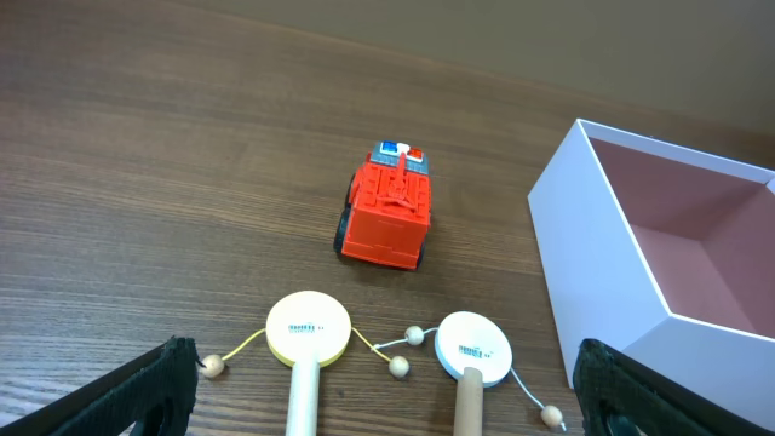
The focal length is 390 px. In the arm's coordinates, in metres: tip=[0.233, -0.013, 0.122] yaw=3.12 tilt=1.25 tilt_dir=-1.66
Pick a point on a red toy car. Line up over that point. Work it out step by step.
Red toy car: pixel (385, 213)
Going straight down, the gripper lands: below the picture
Error right in the picture ≈ 0.014 m
Error up in the picture ≈ 0.123 m
Picture right, in the arm's axes = (cos(yaw), sin(yaw)) = (cos(3.12), sin(3.12)) = (-1.000, 0.022)
Picture up, in the arm's axes = (-sin(yaw), cos(yaw)) = (-0.022, -1.000)
Move = error right × picture right + error up × picture up = 0.014 × (-1.000, 0.022) + 0.123 × (-0.022, -1.000) = (-0.017, -0.123) m
New position = tip + move = (0.233, -0.013) + (-0.017, -0.123) = (0.216, -0.136) m
Length of the move = √((-0.017)² + (-0.123)²) = 0.124 m
Lined up to begin with (within 0.02 m)? 0.124 ≥ 0.02, so no
